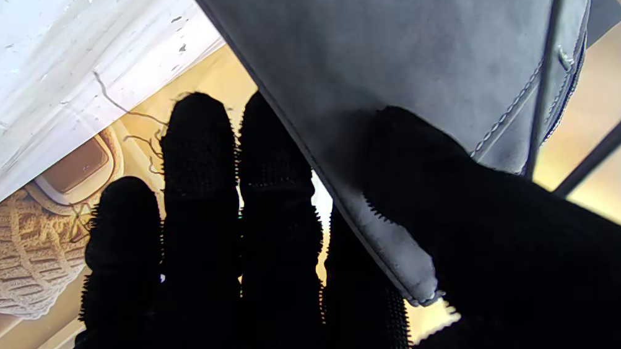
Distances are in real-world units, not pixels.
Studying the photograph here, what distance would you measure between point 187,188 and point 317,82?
4.7 cm

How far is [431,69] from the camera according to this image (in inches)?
4.62

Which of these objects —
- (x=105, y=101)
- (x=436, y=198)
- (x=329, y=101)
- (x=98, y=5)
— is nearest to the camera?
(x=436, y=198)

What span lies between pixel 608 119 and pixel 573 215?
939 millimetres

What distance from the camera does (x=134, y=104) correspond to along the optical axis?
0.45 meters

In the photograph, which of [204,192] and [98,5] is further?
[98,5]

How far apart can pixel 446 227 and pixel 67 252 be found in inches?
20.14

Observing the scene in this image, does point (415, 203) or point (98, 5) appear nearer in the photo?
point (415, 203)

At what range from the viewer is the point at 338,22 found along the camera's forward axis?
9.8 centimetres

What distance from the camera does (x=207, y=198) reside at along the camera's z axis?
89 mm

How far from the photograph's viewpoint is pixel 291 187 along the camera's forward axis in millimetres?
95

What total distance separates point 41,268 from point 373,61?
513mm

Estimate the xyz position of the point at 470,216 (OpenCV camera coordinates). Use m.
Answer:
(0.028, 0.008, 0.064)

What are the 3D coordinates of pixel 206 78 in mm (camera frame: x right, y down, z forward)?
(-159, -146, 506)

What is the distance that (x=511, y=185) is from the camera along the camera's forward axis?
0.212 ft

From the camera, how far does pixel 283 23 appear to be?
0.09 metres

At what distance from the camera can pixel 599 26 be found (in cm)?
79.4

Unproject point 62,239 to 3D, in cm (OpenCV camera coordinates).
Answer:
(-33.9, 8.9, 42.3)

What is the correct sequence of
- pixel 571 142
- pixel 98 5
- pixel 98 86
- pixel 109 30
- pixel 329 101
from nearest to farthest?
1. pixel 329 101
2. pixel 98 5
3. pixel 109 30
4. pixel 98 86
5. pixel 571 142

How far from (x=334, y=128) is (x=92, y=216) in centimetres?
46.2

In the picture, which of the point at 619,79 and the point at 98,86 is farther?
the point at 619,79

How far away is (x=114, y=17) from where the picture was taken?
22.1cm

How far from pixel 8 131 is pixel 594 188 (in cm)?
96.8
